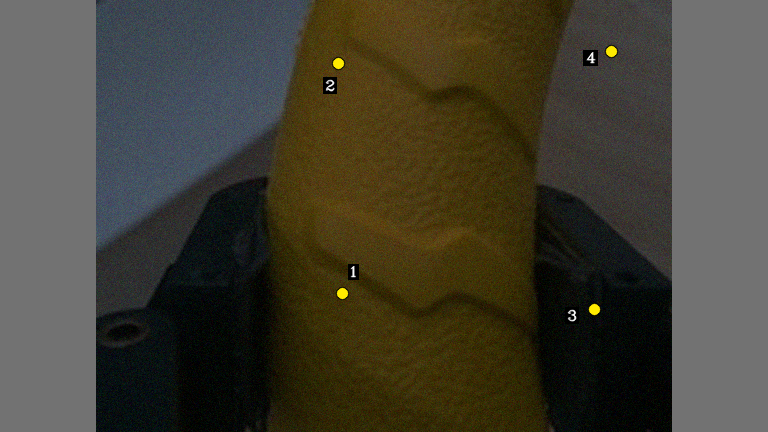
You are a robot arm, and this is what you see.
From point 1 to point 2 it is 1.2 inches.
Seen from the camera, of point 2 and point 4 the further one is point 4.
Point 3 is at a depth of 3.0 inches.
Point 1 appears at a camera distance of 3.1 inches.
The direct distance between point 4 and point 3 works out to 14.8 inches.
